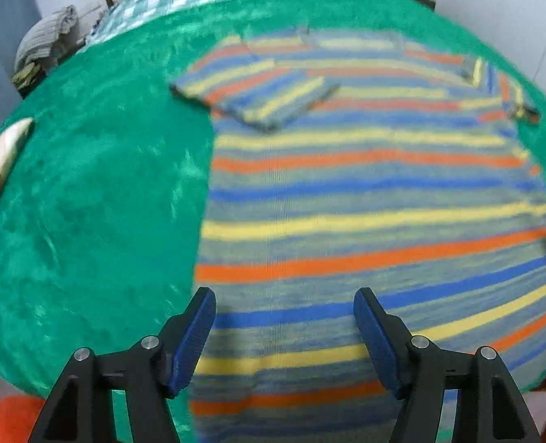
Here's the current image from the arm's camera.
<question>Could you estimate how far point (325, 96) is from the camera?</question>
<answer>21.1 cm</answer>
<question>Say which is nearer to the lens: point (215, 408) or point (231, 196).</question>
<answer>Point (215, 408)</answer>
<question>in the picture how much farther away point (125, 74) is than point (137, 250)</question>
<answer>16.2 cm</answer>
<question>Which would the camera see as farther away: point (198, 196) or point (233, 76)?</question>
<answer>Point (233, 76)</answer>
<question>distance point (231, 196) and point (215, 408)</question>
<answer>12.6 cm</answer>
